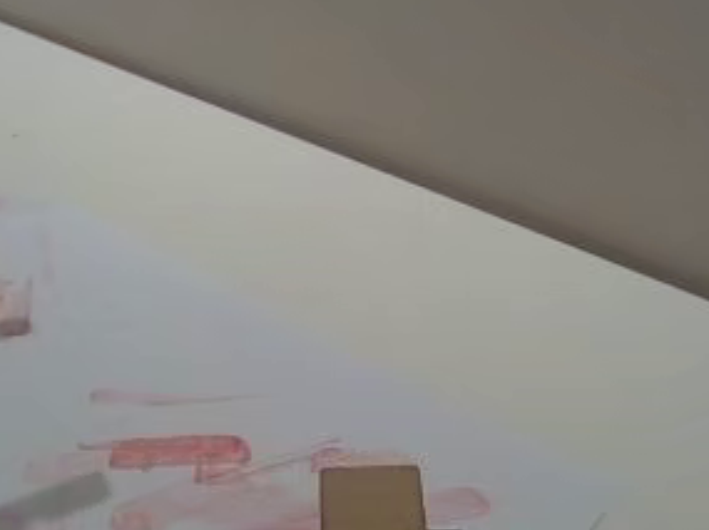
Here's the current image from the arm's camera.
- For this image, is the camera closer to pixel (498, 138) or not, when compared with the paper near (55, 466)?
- No
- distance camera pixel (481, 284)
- 37.9 cm
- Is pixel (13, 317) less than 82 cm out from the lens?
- Yes
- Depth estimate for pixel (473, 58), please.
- 40.1 cm
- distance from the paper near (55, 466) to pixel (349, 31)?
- 23.2 cm
